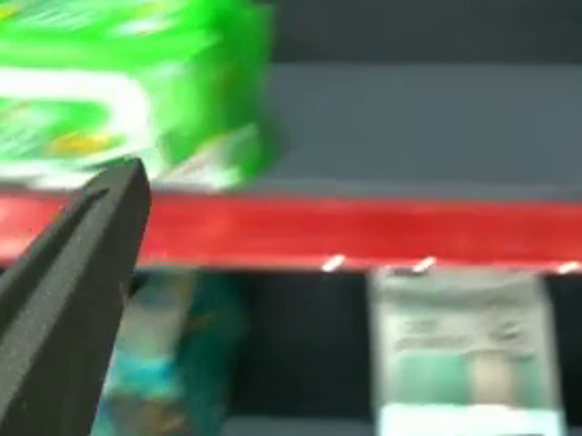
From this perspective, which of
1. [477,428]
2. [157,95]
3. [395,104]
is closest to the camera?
[157,95]

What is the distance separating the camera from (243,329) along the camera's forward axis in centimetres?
78.3

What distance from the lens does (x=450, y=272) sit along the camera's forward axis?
710 millimetres

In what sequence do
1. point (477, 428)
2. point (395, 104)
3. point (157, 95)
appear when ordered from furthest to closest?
1. point (477, 428)
2. point (395, 104)
3. point (157, 95)

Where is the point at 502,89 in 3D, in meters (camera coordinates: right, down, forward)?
(0.142, -0.086, 0.451)

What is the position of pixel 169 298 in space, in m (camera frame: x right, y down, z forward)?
(-0.100, 0.068, 0.605)

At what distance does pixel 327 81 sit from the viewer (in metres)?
0.47

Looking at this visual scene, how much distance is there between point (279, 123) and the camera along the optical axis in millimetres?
437

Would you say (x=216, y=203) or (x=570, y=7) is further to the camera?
(x=570, y=7)

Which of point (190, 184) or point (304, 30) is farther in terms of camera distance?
point (304, 30)

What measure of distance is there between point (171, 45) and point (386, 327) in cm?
42.5

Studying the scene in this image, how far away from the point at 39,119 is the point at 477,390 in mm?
467

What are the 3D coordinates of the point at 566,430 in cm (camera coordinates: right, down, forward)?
(28.6, 22.1, 69.6)

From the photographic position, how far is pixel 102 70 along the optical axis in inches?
13.16

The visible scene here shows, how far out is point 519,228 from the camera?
375 millimetres

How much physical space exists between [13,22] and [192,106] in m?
0.09

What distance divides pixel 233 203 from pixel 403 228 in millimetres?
96

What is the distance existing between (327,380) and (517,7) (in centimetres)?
43.0

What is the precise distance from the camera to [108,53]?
33.0 cm

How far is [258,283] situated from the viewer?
2.811ft

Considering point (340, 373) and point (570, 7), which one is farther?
point (340, 373)

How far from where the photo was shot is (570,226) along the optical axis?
14.61 inches

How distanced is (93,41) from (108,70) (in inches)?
0.57
